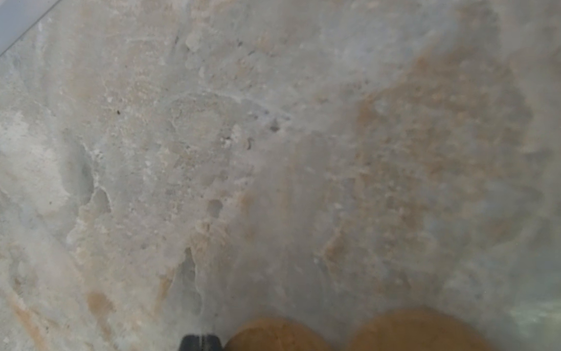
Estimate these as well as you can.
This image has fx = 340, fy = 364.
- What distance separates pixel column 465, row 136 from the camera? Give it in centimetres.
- 8.4cm
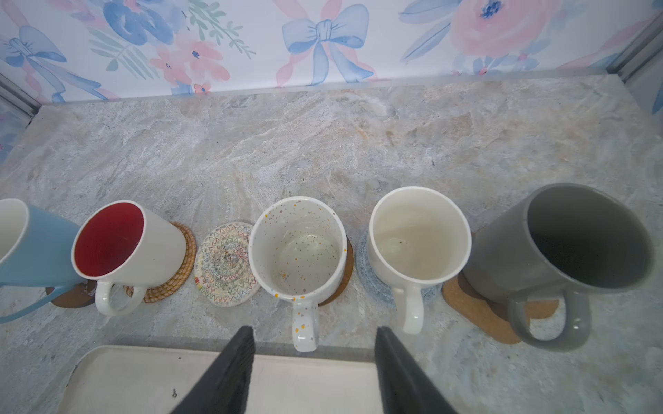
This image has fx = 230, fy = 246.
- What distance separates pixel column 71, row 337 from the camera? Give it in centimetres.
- 30.3cm
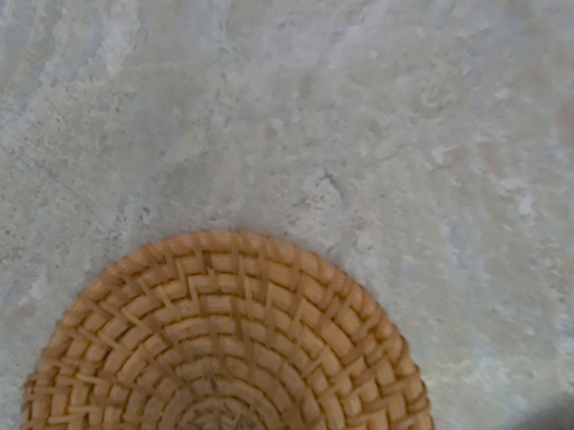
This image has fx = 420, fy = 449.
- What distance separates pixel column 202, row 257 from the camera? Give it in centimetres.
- 10.7cm
